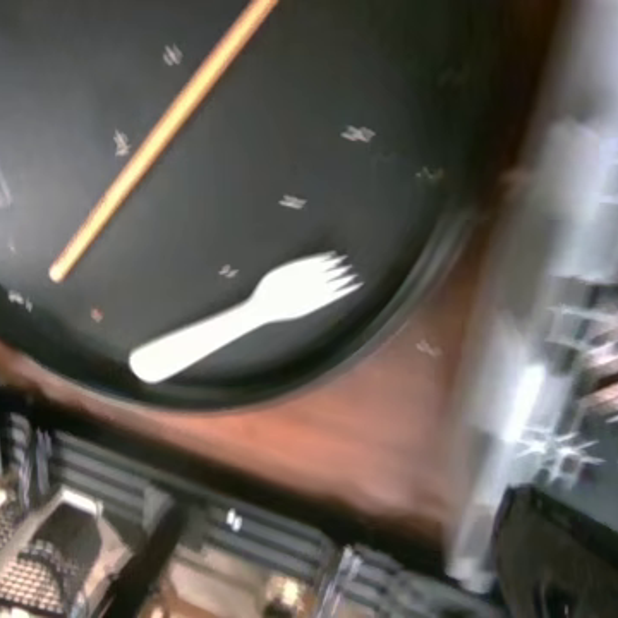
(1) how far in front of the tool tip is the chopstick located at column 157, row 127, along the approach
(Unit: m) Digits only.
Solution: 0.231
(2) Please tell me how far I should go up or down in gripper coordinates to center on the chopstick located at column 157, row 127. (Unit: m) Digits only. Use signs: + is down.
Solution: -0.036
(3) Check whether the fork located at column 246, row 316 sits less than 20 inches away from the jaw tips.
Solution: yep
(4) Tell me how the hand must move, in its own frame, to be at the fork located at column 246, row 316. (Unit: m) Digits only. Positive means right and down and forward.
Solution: 0.004, 0.066, 0.218
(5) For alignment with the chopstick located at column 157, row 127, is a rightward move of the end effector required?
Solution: nope
